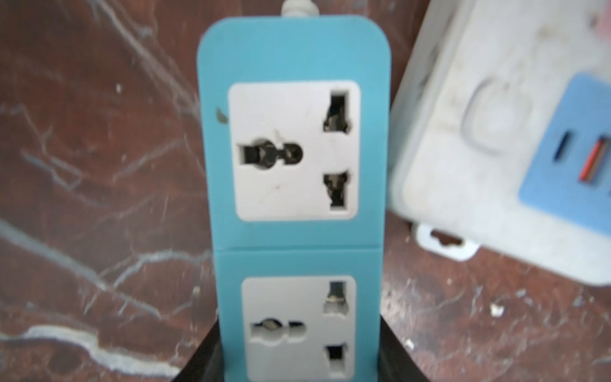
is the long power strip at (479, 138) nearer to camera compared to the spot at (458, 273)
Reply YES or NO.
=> YES
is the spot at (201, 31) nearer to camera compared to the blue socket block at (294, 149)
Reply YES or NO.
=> NO
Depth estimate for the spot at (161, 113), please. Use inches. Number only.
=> 3.4
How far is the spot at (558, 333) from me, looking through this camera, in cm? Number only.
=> 10.1
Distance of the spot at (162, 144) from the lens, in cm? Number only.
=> 8.7
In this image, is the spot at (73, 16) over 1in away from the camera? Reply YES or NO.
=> YES
